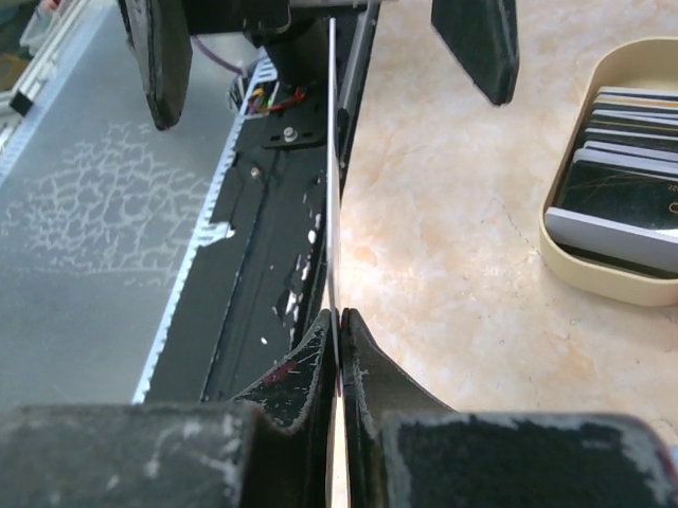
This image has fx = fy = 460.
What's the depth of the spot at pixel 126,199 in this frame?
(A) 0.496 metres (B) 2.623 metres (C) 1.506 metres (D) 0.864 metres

(A) 0.496 metres

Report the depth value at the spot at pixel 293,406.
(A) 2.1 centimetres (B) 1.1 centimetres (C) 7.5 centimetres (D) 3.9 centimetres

(C) 7.5 centimetres

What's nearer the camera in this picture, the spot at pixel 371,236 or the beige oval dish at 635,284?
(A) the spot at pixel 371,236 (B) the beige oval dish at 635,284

(B) the beige oval dish at 635,284

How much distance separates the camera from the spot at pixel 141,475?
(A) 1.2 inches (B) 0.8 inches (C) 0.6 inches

(A) 1.2 inches

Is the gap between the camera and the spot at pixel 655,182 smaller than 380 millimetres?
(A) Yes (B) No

(A) Yes

